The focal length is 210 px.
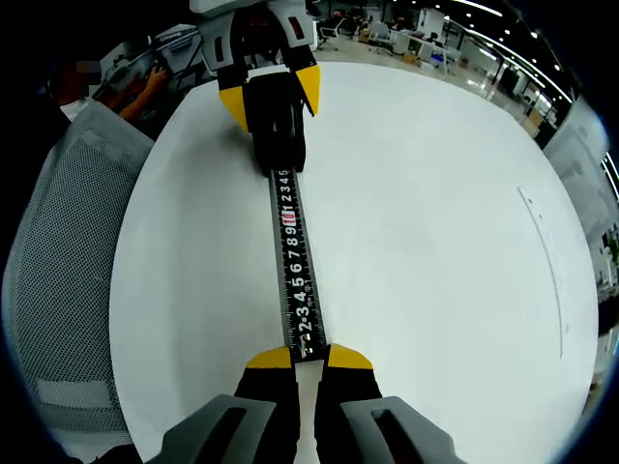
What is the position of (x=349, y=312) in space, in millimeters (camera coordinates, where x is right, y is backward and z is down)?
(26, -137, 47)

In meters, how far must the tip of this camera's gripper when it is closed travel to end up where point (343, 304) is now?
0.030

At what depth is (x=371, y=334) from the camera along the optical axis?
130 mm

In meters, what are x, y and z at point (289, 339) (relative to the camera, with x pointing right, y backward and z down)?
(-0.014, -0.113, 0.056)

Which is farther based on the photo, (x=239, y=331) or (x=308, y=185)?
(x=308, y=185)

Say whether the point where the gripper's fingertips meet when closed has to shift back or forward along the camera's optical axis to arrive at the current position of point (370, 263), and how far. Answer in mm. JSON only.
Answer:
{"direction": "forward", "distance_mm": 25}

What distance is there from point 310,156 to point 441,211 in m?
0.143

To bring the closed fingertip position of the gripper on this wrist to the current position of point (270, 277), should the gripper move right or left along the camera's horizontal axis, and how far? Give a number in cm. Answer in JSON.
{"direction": "left", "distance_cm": 3.4}

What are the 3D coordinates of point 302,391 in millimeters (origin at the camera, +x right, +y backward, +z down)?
(-7, -112, 98)

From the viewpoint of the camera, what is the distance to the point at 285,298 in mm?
127

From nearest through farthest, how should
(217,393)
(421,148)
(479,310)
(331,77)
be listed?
(217,393) → (479,310) → (421,148) → (331,77)

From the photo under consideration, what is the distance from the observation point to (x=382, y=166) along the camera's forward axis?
0.629 ft

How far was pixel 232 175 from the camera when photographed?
0.184 metres

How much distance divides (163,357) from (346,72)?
53.4 cm

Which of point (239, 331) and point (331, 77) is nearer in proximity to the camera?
point (239, 331)

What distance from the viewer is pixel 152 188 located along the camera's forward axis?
0.182m

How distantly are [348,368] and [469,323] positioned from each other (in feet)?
0.427

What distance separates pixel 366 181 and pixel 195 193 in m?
0.167

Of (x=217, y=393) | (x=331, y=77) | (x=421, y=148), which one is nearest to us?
(x=217, y=393)

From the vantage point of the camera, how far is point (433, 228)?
165 millimetres

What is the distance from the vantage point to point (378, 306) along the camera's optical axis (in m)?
0.138

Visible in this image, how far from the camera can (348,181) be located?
0.182 meters

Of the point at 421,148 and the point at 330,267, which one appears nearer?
the point at 330,267

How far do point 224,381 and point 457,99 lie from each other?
680 millimetres

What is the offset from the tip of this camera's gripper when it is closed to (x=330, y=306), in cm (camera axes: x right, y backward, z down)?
(0.8, -1.3, -1.9)

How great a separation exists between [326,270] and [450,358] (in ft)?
0.420

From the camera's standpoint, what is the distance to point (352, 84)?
0.281 meters
